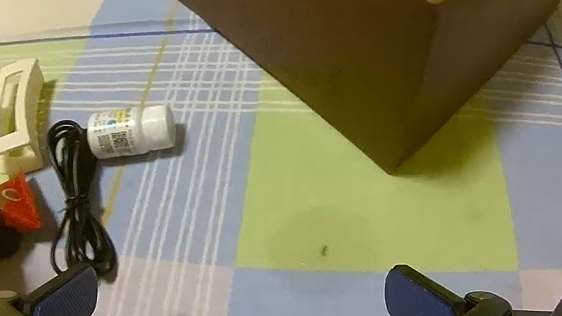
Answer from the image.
Q: Determine whether the small white bottle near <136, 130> must move left or right to become horizontally centred in the image.
(1) right
(2) left
A: 1
Q: The spot occupied by the large brown box near <382, 58> is where the small white bottle near <136, 130> needs to end up; what move in the camera's left/right, up/down and forward/back directions gets it there?
(1) left 11.7 centimeters, down 2.6 centimeters and back 6.8 centimeters
(2) right 11.7 centimeters, down 2.6 centimeters and back 6.8 centimeters
(3) right 11.7 centimeters, up 2.6 centimeters and back 6.8 centimeters
(4) left 11.7 centimeters, up 2.6 centimeters and back 6.8 centimeters
A: 3
Q: Is the small white bottle wider than 7 centimeters in width?
(1) No
(2) Yes
A: 1
